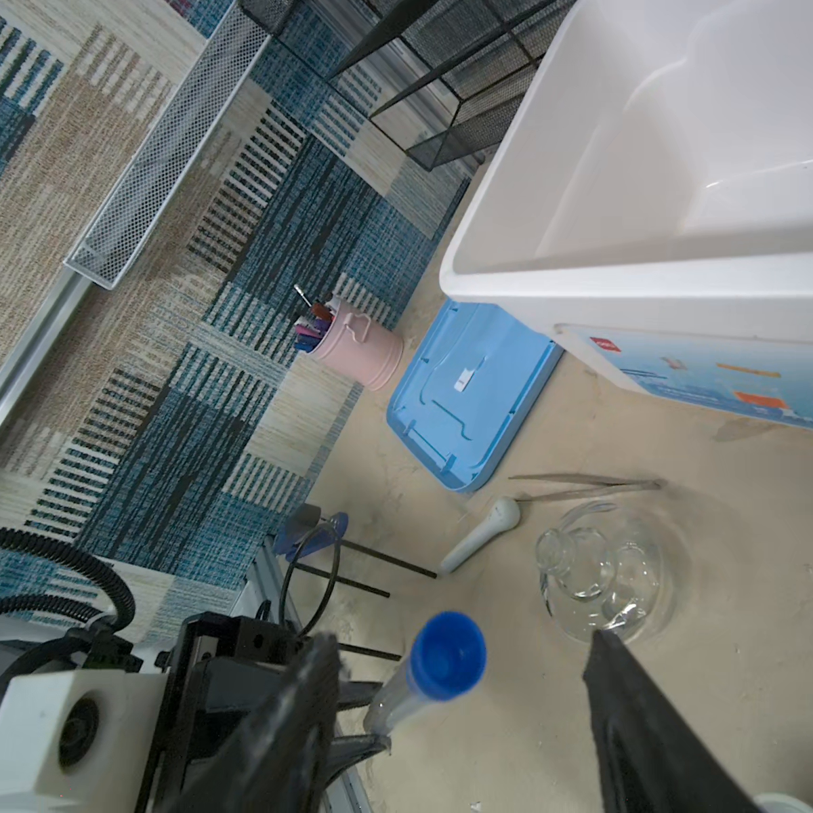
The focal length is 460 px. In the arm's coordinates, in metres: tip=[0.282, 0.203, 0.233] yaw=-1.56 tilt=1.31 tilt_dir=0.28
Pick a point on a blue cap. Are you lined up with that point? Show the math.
Blue cap: at (448, 664)
Going straight down, the gripper lands at: (466, 665)
Error right in the image ≈ -0.004 m
Error up in the image ≈ 0.000 m
Image right, in the arm's axes = (cos(yaw), sin(yaw)) = (cos(-1.56), sin(-1.56)) = (0.011, -1.000)
Image up, in the arm's axes = (-sin(yaw), cos(yaw)) = (1.000, 0.011)
Move = error right × image right + error up × image up = -0.004 × (0.011, -1.000) + 0.000 × (1.000, 0.011) = (0.000, 0.004) m
New position = tip + move = (0.282, 0.203) + (0.000, 0.004) = (0.282, 0.207) m
Distance to move = √(0.000² + 0.004²) = 0.004 m
Lined up (within 0.02 m)? 0.004 < 0.02, so yes
